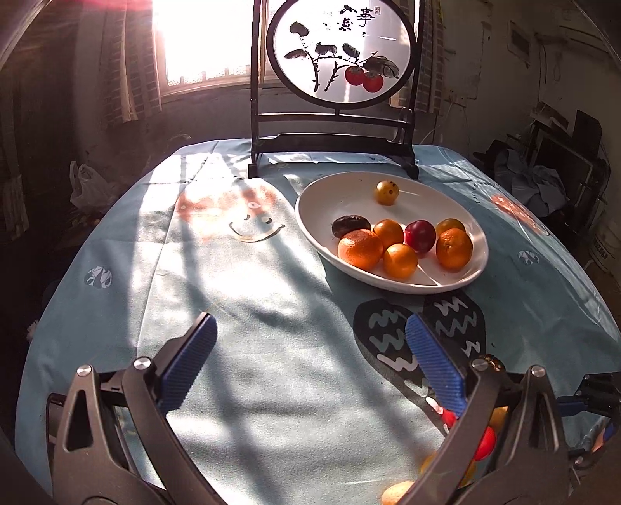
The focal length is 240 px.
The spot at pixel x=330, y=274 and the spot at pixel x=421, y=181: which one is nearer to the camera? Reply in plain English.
Comparing the spot at pixel x=330, y=274 with the spot at pixel x=421, y=181, the nearer to the camera is the spot at pixel x=330, y=274.
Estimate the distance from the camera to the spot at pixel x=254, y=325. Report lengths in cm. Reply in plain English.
The spot at pixel x=254, y=325 is at a depth of 19.5 centimetres.
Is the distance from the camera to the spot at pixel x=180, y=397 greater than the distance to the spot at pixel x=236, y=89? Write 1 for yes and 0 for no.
0
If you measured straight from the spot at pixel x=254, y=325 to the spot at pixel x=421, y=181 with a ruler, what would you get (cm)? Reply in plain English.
The vector from the spot at pixel x=254, y=325 to the spot at pixel x=421, y=181 has a length of 45.1 centimetres.
